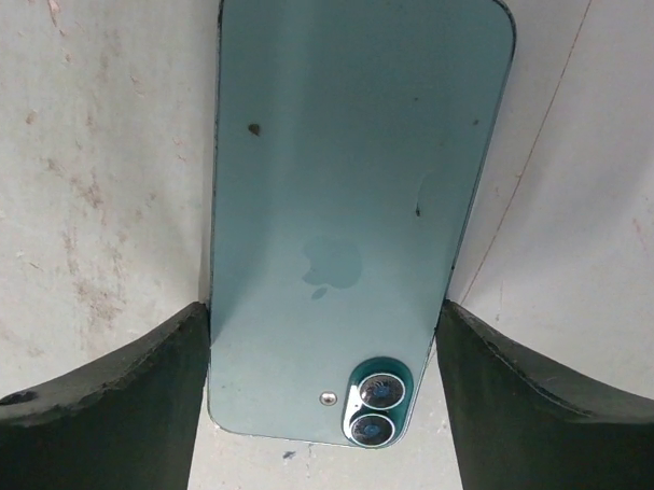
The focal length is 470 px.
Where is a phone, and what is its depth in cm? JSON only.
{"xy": [361, 83], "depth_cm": 11.5}
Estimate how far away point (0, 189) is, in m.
0.134
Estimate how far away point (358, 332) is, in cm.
14.6
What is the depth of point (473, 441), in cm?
11.1
